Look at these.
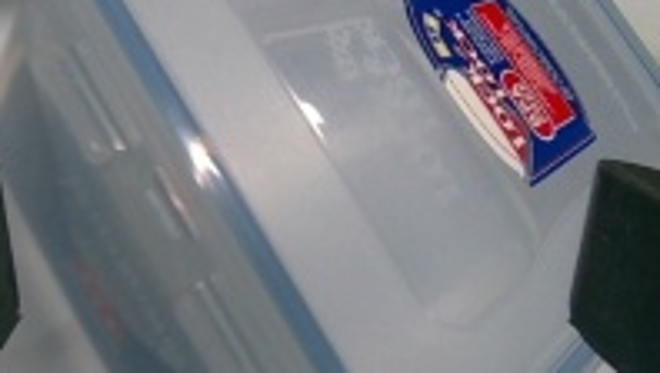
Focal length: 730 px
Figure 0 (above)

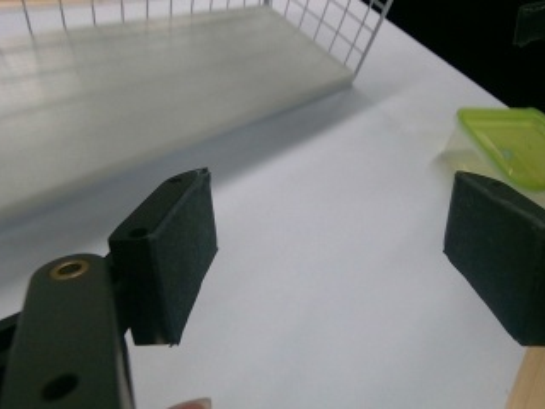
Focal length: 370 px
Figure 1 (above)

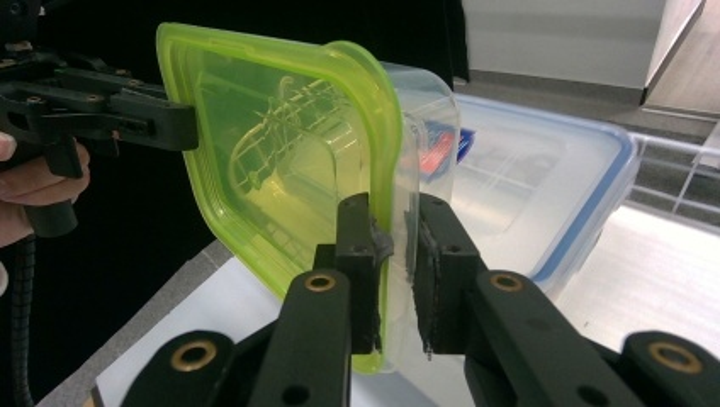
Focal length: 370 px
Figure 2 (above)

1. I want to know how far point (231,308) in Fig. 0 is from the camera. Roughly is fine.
That's 11 cm.
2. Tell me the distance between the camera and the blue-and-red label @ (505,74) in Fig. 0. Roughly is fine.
I'd say 18 cm.
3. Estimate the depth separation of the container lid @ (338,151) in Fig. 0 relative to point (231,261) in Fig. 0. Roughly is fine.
About 2 cm further away.
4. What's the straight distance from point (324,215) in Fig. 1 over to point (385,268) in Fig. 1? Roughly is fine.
approx 6 cm
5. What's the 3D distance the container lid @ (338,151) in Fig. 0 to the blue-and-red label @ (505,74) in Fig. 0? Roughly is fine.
Somewhere around 7 cm.
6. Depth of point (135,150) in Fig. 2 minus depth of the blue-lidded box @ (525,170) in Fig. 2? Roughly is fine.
Close to 91 cm.
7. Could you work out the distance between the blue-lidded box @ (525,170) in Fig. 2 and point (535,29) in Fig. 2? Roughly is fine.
Roughly 169 cm.
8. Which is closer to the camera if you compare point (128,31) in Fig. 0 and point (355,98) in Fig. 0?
Point (128,31) in Fig. 0.
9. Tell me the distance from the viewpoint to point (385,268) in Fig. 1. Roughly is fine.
Depth: 27 cm.
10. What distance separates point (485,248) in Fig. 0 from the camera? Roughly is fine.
The depth is 15 cm.
